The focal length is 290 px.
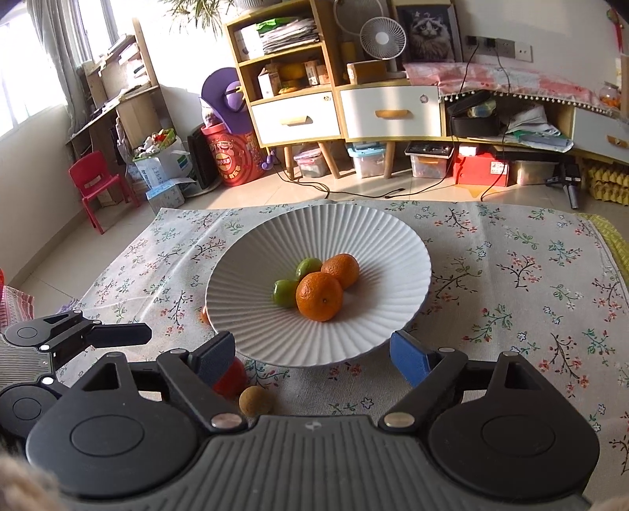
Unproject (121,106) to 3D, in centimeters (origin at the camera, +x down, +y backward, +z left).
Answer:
(-93.7, -124.0, 111.0)

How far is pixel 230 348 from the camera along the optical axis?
127 millimetres

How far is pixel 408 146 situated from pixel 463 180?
0.253m

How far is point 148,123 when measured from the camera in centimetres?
146.3

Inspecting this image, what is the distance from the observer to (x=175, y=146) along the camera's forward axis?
4.640ft

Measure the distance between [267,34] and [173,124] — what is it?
1.012 m

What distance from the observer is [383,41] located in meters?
0.820

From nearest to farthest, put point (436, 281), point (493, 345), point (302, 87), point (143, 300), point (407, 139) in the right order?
point (493, 345), point (436, 281), point (143, 300), point (407, 139), point (302, 87)

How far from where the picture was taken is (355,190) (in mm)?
1113

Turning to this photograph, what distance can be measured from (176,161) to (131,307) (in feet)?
4.525

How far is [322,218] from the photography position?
13.07 inches

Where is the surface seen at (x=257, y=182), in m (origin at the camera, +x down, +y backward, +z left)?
(-0.410, -1.361, 0.265)

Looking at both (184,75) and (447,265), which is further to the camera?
(184,75)

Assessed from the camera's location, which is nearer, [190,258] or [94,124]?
[190,258]

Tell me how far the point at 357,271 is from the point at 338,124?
36.64 inches

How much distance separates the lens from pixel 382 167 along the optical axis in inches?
44.36

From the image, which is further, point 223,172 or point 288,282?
point 223,172

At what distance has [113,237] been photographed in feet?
4.529

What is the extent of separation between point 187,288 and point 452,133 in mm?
995

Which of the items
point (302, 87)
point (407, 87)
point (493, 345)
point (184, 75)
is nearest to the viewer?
point (493, 345)

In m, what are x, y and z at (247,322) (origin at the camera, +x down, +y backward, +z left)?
(0.048, -0.246, 0.056)

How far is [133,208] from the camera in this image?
1653 millimetres

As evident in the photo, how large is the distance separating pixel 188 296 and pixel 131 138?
1.619 metres
